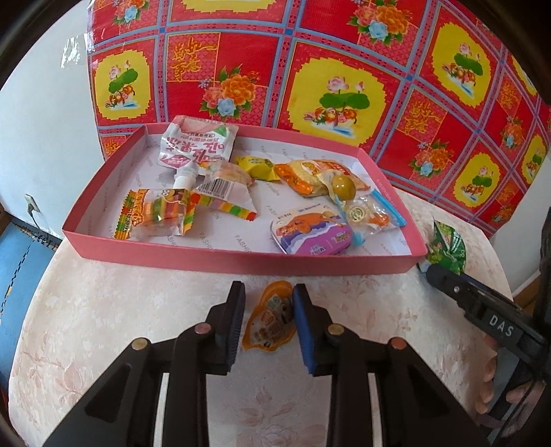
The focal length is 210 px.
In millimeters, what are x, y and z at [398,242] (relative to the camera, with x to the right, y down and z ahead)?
(120, 7, 166)

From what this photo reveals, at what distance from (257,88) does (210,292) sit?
0.207 meters

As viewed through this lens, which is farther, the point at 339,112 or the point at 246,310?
the point at 339,112

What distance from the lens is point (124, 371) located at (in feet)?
0.161

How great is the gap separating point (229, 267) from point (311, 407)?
0.094 m

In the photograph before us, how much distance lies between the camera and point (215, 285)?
0.122 meters

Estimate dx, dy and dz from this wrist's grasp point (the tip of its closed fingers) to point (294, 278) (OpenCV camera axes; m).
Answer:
(0.018, -0.006, 0.003)

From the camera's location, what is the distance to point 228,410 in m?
0.077

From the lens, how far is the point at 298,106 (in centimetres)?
20.2

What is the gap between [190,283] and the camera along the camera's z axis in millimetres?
119

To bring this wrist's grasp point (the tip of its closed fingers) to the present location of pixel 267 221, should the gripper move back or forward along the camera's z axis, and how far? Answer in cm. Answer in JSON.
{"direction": "forward", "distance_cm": 3.0}

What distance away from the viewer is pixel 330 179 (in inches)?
7.01

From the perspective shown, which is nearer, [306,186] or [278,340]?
[278,340]

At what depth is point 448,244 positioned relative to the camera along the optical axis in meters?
0.158

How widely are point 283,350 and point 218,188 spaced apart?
110mm

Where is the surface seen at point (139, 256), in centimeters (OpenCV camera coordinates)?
(-7.4, 1.3, 10.7)

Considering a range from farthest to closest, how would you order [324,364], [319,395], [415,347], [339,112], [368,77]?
[339,112] → [368,77] → [415,347] → [319,395] → [324,364]

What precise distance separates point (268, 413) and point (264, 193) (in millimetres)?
164

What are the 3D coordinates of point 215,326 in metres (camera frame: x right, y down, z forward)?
(-0.022, 0.038, 0.080)

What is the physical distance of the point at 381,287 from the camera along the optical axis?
0.463 ft

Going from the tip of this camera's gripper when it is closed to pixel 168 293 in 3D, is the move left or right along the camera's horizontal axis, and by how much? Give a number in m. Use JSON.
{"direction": "left", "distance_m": 0.058}

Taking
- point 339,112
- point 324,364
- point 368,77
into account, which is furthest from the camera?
point 339,112

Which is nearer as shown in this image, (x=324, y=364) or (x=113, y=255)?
(x=324, y=364)

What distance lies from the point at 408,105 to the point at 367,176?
10.9cm

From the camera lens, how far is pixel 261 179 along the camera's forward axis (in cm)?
18.9

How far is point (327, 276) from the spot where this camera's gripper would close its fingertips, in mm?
43
